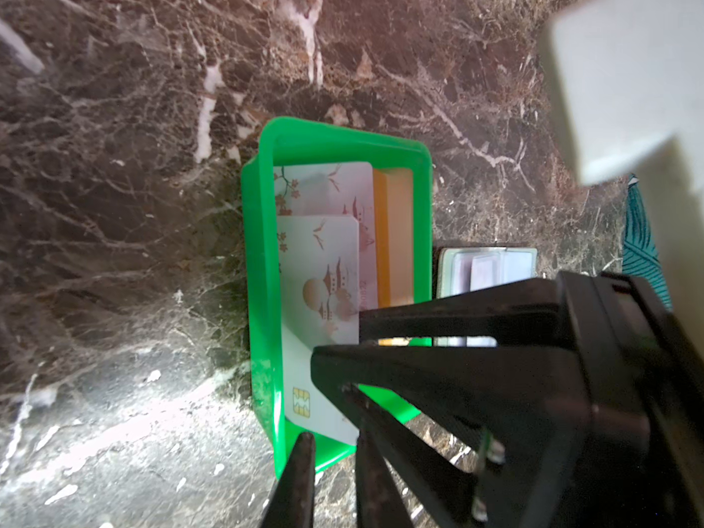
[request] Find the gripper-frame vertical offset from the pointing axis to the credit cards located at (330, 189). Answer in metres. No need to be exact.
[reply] 0.05 m up.
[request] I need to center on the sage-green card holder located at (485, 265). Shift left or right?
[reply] Right.
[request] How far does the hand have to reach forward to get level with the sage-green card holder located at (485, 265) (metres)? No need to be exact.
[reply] 0.17 m.
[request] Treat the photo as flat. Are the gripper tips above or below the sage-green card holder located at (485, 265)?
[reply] Below.
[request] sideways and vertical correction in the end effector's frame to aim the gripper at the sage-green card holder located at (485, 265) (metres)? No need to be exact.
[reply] 0.12 m to the right, 0.04 m down.
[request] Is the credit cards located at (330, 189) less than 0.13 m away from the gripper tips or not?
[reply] Yep.
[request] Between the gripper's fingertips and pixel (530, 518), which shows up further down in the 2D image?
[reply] Pixel (530, 518).
